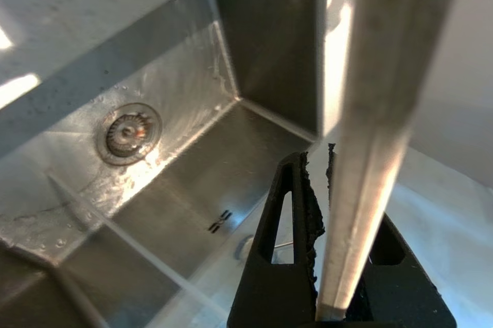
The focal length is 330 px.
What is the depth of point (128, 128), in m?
0.546
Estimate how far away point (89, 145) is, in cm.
50.3
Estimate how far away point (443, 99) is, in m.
0.626
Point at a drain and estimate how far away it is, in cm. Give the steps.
Pixel: (130, 127)
Edges: (98, 150), (159, 117)
Apparent size = √((159 − 98)² + (150 − 117)²) = 69 px
Real size ≈ 11.3 cm
Distance from the camera = focal length × real size / apparent size = 330 × 11.3 / 69 = 54.0 cm
